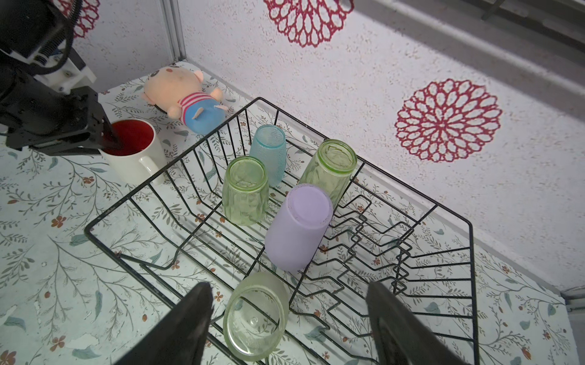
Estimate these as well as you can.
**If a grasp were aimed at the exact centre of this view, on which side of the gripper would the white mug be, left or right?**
left

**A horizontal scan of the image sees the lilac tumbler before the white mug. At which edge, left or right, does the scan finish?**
left

